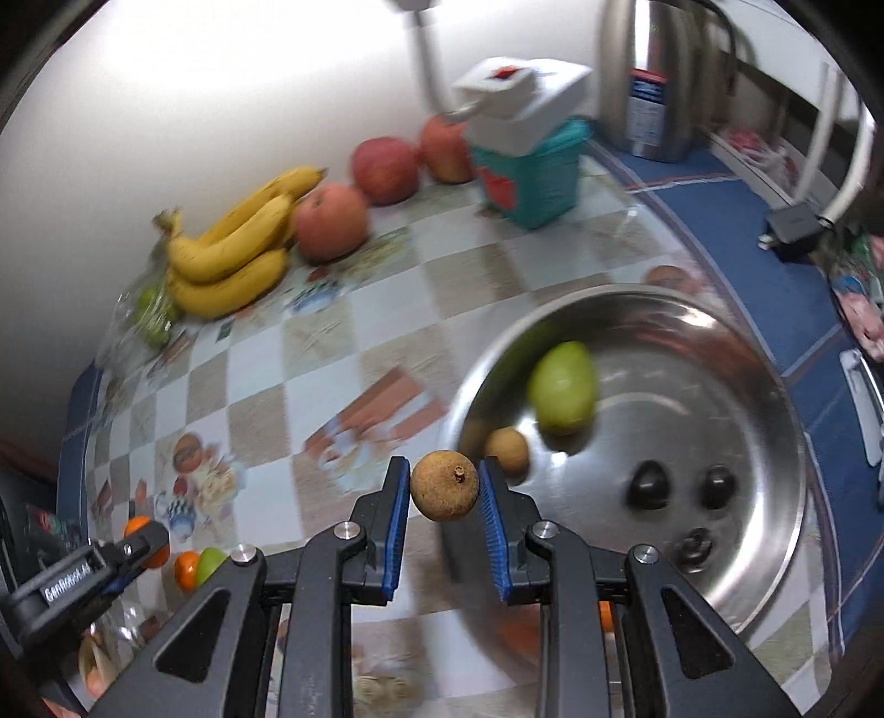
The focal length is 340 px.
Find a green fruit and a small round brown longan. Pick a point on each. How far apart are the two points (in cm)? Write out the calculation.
Green fruit: at (563, 385), depth ≈ 16.7 cm
Small round brown longan: at (443, 477), depth ≈ 11.2 cm
Offset in the image plane ≈ 6.9 cm
Depth offset = 16.7 - 11.2 = 5.5 cm
Straight-line distance = √(offset in the image plane² + depth offset²) = √(6.9² + 5.5²) = 8.8 cm
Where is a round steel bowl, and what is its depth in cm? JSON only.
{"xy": [689, 397], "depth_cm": 17.4}
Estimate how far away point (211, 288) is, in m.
0.284
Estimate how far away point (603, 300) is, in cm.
18.3
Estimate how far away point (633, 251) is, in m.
0.227
